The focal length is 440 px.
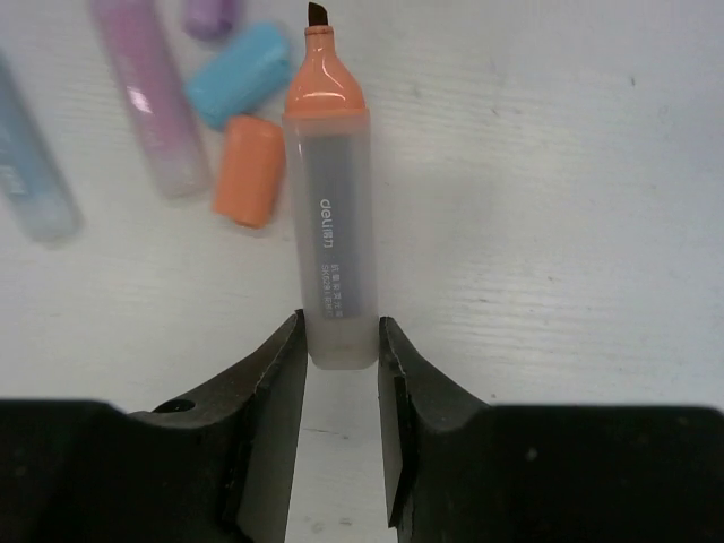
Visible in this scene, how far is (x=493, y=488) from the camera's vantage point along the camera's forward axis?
3.4 cm

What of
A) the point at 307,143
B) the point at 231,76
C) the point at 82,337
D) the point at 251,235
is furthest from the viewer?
the point at 82,337

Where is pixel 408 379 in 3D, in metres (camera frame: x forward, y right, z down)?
(0.092, 0.010, 0.021)

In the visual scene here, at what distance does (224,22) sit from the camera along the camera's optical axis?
16.9 cm

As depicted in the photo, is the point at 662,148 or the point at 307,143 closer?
the point at 307,143

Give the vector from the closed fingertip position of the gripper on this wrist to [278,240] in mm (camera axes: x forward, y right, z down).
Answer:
(50, -31, -33)

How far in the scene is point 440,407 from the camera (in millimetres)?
76

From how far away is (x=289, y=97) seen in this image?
0.115 m

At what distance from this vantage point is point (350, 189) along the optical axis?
0.120m

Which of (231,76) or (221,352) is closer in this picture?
(231,76)

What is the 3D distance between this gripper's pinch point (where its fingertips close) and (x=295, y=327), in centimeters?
2.2

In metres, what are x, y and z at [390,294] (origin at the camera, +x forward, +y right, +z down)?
(0.199, 0.013, 0.007)

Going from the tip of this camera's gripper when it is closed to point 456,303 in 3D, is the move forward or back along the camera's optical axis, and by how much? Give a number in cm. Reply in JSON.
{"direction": "forward", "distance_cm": 4.7}

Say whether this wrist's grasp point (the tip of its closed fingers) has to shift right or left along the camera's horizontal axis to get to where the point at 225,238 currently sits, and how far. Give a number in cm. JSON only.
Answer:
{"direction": "left", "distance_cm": 5.6}

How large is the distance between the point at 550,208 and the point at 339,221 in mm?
105

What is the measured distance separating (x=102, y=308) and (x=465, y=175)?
0.183m

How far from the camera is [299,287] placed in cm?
20.3

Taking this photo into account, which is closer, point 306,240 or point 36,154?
point 306,240

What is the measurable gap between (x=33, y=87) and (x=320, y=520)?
0.247m

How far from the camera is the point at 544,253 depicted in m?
0.188

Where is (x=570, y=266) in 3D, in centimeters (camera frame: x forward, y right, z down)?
(18.8, 8.9, -0.5)

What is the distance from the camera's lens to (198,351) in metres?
0.215

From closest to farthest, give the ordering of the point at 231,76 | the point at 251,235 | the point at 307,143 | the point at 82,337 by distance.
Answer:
the point at 307,143
the point at 231,76
the point at 251,235
the point at 82,337

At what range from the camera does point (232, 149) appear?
17.7cm

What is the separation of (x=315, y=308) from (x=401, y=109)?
3.81 inches

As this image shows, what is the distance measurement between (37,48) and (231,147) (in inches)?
4.07

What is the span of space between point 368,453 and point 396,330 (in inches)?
4.44
